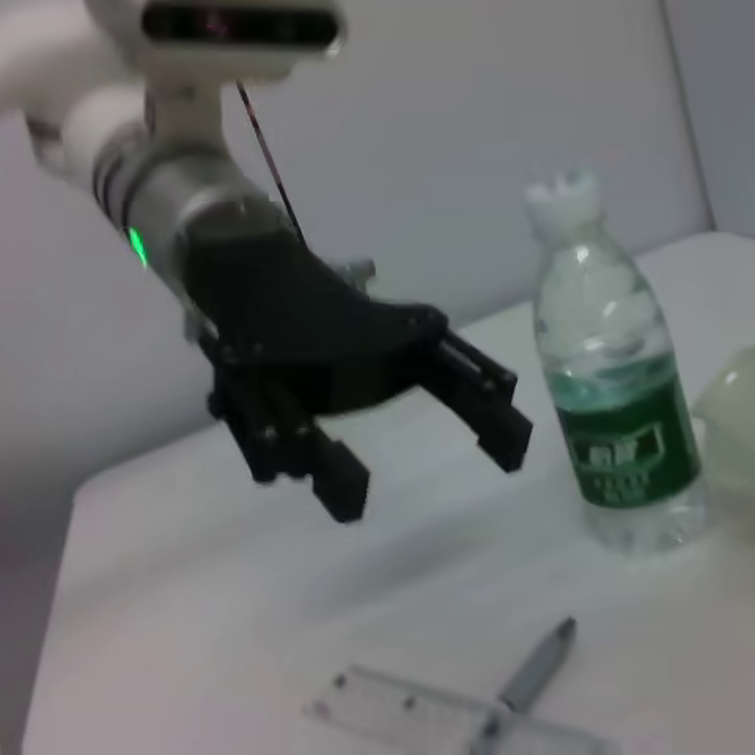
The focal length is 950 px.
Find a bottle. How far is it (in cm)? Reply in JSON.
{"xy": [620, 416], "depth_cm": 41.3}
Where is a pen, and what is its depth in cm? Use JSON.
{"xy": [526, 678], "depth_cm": 38.2}
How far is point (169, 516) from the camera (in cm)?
65.8
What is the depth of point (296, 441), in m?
0.331
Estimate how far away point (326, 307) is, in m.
0.366
